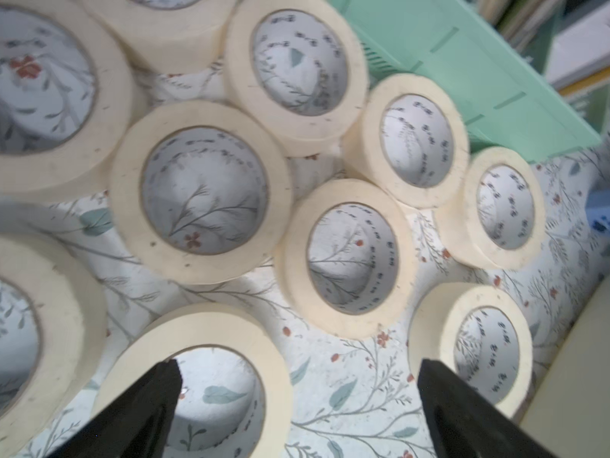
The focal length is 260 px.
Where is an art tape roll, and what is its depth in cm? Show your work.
Location: (490, 331)
Edge pixels: (414, 314), (531, 365)
Size in the image = sqrt((531 - 414)^2 + (365 - 314)^2) = 128 px
Physical size: about 11.8 cm
Distance from the camera = focal length * physical size / size in the image = 260 * 11.8 / 128 = 24.0 cm
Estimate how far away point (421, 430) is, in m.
0.240
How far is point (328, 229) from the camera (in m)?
0.231
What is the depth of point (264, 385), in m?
0.167
